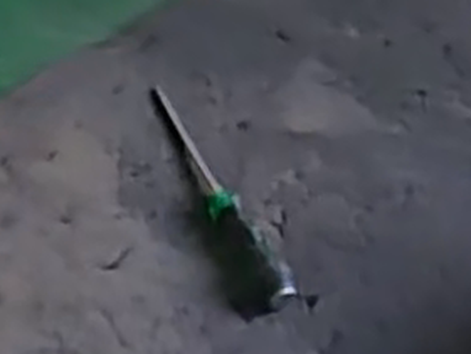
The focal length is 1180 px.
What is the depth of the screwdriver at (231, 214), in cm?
98.9
